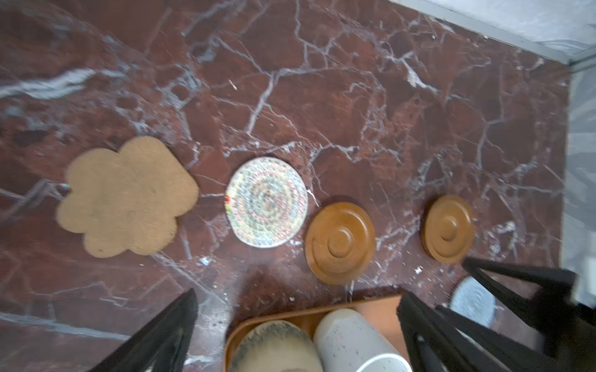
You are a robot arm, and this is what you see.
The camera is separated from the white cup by 23.6cm.
